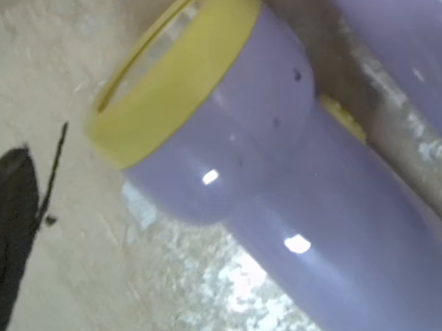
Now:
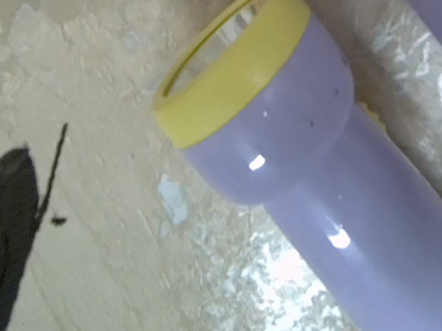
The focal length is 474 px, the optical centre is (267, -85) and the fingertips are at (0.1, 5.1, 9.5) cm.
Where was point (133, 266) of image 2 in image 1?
[96, 279]
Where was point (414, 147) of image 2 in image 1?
[384, 147]
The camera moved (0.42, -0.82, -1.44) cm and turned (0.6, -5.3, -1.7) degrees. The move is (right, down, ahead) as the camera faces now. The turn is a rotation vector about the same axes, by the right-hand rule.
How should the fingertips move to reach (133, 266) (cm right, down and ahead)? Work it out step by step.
Match in image 1: (96, 279)
Lens distortion: small
Corrected for the turn = (96, 279) rotated by (-0.6, 5.3, 1.7) degrees = (133, 272)
Shift in y = 272 - 266 = 6 px, too small to triangulate
Depth by eye: about 16.2 cm
Right of the camera: about -4.6 cm
Down from the camera: about 11.2 cm
From the fingertips = (right, down, depth) - fingertips = (-4.6, 11.2, 16.2) - (0.1, 5.1, 9.5) = (-4.7, 6.1, 6.7) cm
Between the fingers? no
